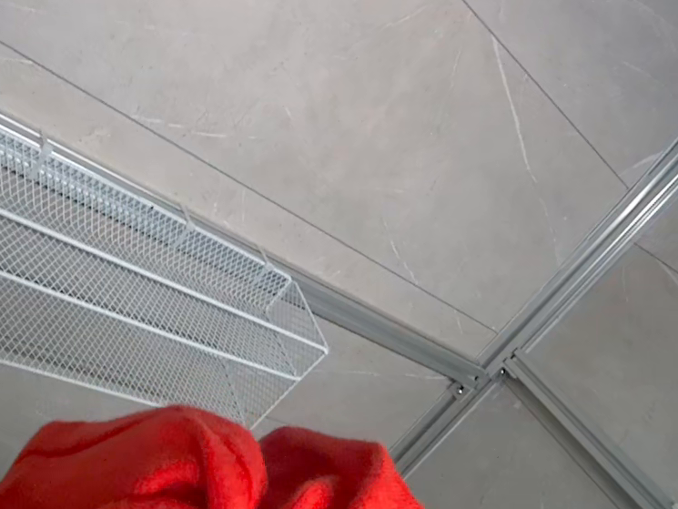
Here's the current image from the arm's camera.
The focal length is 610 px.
Guess how far the spot at pixel (198,144) is from the lens. Use a full sentence. The scene depth at the spot at pixel (198,144) is 56.7 cm.
How far into the scene is the spot at pixel (440,461), counting from the camera? Use a full sentence. The spot at pixel (440,461) appears at a camera distance of 99.6 cm.
depth from camera for the spot at pixel (671,355)
Use a full sentence. Along the camera's viewing axis, the spot at pixel (671,355) is 86.1 cm out.
Which is nearer to us in this shot, the spot at pixel (112,172) or the spot at pixel (358,256)? Use a full sentence. Of the two, the spot at pixel (112,172) and the spot at pixel (358,256), the one nearest the camera is the spot at pixel (112,172).
camera to the spot at pixel (561,167) distance pls
Use a full sentence. The spot at pixel (561,167) lies at roughly 83.4 cm from the camera.
Compute the depth of the spot at pixel (527,226) in camera coordinates. Use a full sentence. The spot at pixel (527,226) is at a depth of 86.5 cm.
